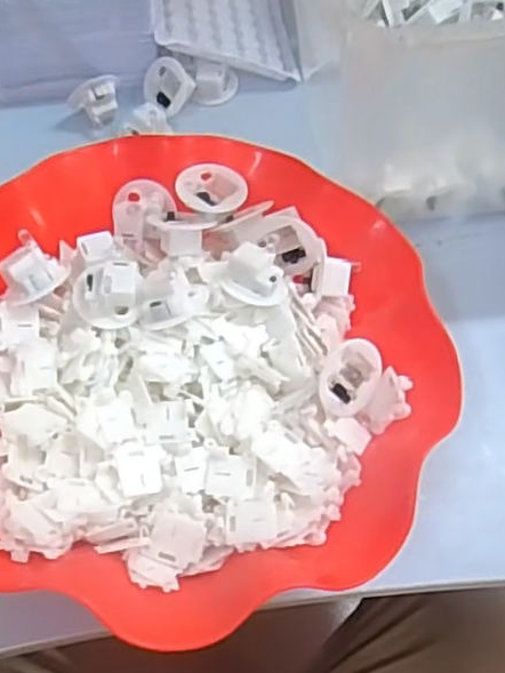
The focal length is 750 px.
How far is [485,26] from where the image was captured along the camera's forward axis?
484 mm

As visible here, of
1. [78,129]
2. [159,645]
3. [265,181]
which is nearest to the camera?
[159,645]

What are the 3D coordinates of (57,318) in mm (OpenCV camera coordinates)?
(-88, -8, 335)

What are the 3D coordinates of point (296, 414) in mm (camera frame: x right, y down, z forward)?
(18, 33, 318)

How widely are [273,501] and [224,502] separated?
0.020 meters

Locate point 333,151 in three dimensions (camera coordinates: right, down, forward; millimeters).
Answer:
(46, -107, 451)

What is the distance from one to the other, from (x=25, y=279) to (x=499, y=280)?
0.249 metres

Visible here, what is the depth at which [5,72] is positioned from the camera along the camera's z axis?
1.459ft

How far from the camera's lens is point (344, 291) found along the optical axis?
346 mm

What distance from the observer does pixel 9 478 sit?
28.3 cm

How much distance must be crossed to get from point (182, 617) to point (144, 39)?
0.331m

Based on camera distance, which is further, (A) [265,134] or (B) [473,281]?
(A) [265,134]

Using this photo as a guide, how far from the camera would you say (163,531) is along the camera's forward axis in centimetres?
29.4

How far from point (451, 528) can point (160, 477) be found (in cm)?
14.2

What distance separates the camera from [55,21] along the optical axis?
1.398ft

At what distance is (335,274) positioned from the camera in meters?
0.346

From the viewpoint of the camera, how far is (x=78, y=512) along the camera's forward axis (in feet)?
0.932

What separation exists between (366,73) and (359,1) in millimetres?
44

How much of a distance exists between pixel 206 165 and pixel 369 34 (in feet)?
0.606

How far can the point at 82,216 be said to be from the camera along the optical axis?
0.360 meters

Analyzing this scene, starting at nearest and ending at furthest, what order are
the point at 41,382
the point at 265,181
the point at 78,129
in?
the point at 41,382, the point at 265,181, the point at 78,129

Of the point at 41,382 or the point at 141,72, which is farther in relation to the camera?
the point at 141,72

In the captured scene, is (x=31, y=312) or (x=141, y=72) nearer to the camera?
(x=31, y=312)
